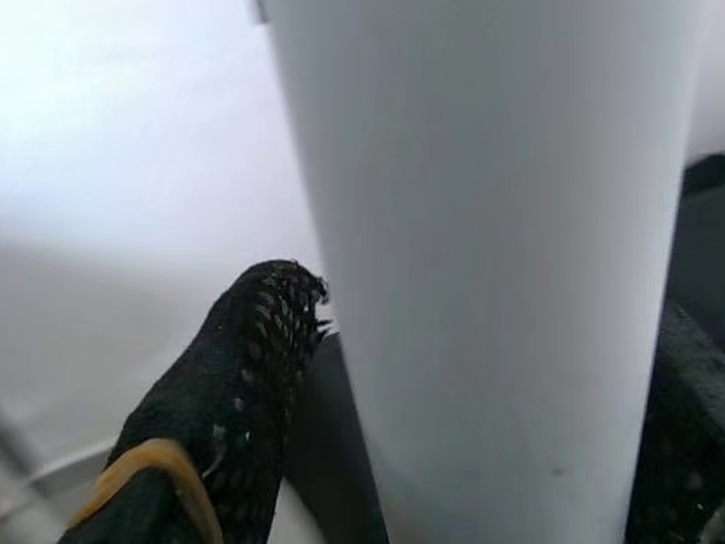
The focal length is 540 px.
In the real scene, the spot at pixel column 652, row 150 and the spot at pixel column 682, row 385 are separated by 27 millimeters, point to point.
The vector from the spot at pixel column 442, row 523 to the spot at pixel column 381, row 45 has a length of 55 millimeters.
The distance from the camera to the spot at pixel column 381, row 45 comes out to 49 millimeters.
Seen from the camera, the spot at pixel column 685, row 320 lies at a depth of 69 millimeters.
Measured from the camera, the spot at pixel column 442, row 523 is 65 millimeters away.
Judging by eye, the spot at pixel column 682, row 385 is 59 millimeters from the camera.
